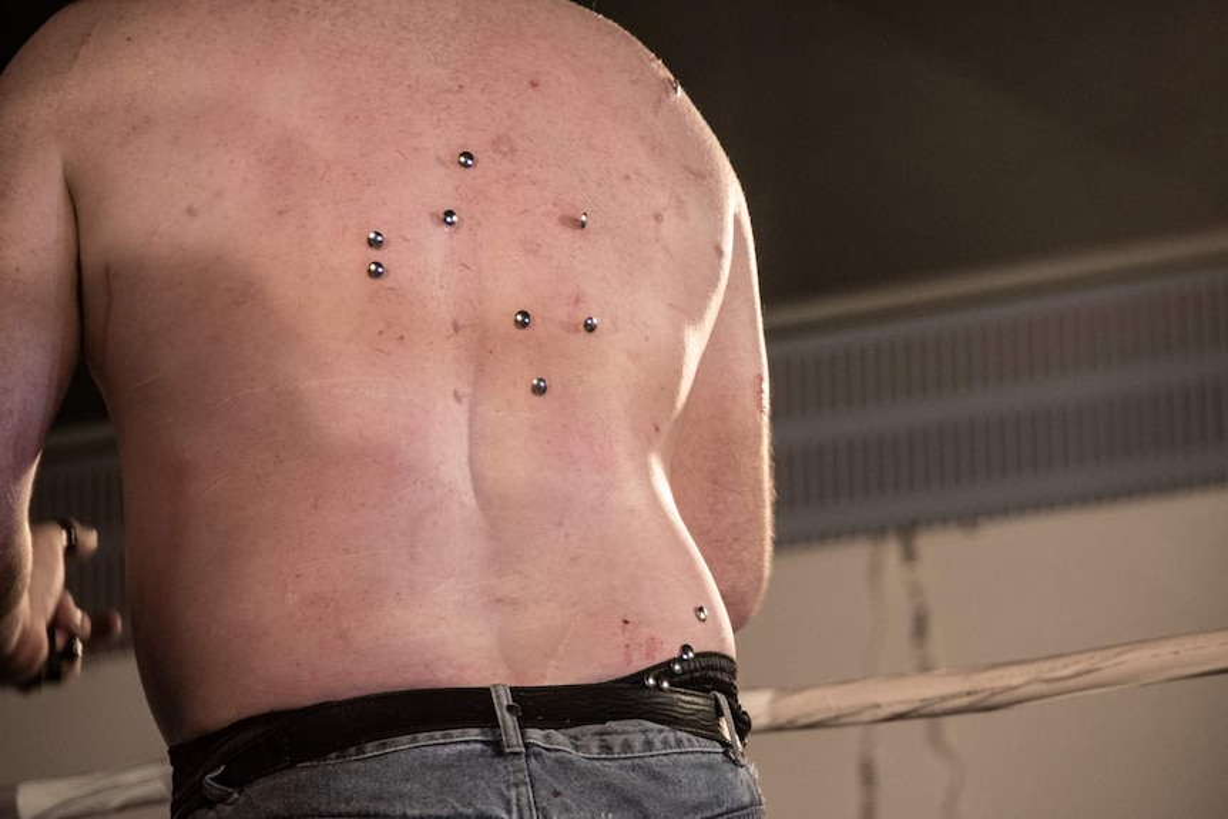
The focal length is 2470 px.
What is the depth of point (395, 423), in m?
1.570
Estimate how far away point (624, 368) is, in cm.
165.9
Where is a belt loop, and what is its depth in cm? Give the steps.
Pixel: (730, 728)
Edge pixels: (718, 691), (740, 764)
Apparent span = √((740 − 718)² + (764 − 691)²) = 76 px
Actual span ≈ 5.0 cm
Distance = focal length × actual span / apparent span = 2470 × 5.0 / 76 = 162.5 cm
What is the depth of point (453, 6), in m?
1.732
